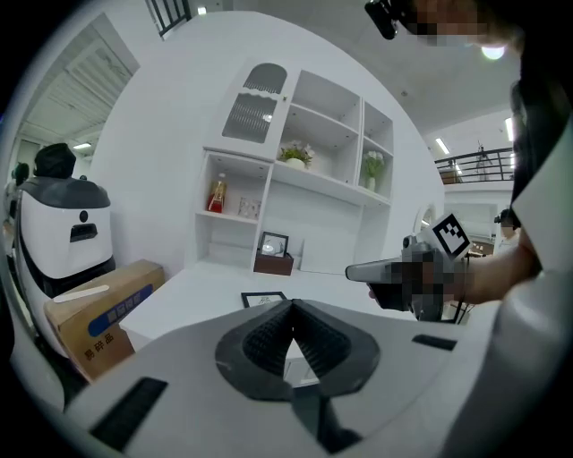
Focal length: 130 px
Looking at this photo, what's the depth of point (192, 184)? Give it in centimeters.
45.9

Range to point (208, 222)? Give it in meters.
0.633

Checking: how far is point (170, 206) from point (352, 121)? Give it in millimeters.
1198

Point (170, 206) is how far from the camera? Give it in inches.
24.9

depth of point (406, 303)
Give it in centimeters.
15.8

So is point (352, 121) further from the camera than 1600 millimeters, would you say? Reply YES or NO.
NO

